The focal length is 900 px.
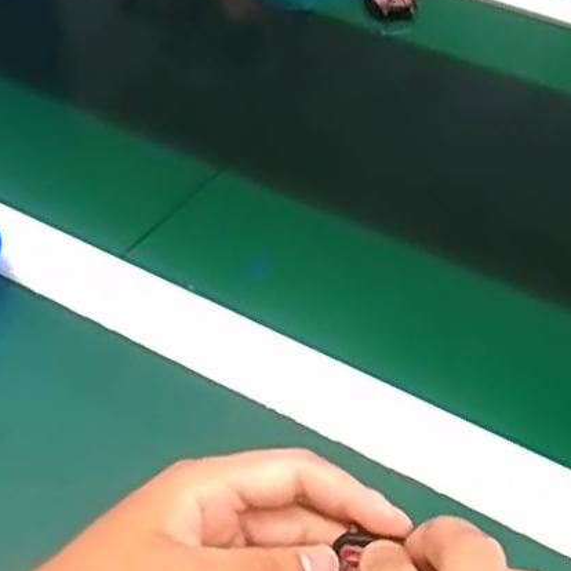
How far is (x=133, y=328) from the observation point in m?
0.458

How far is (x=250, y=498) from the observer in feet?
1.048

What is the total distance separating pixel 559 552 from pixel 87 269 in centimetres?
27.5

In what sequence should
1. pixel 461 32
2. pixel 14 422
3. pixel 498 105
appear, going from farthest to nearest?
1. pixel 498 105
2. pixel 461 32
3. pixel 14 422

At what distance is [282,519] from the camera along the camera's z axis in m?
0.326

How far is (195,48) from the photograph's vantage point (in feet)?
4.725

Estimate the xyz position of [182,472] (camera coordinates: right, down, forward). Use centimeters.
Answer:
(-3.5, 6.5, 31.7)

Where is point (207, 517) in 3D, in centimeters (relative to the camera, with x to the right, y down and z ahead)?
(-2.6, 8.0, 31.3)

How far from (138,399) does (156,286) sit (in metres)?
0.070

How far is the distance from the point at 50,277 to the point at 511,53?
44.6cm

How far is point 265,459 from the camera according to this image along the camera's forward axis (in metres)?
0.320

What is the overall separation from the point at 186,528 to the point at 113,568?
0.027 metres

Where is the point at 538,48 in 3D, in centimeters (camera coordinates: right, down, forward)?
(21.1, -19.7, 73.1)

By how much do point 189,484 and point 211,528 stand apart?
0.057 ft

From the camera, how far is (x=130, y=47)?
140.3 centimetres

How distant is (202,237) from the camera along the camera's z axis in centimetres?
51.7

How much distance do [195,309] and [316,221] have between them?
9.6cm

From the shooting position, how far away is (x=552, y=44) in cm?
72.6

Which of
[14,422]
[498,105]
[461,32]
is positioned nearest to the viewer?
[14,422]

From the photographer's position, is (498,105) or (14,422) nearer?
(14,422)

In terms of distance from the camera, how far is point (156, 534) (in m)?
0.297

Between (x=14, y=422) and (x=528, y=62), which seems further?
(x=528, y=62)

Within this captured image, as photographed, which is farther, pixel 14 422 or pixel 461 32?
pixel 461 32
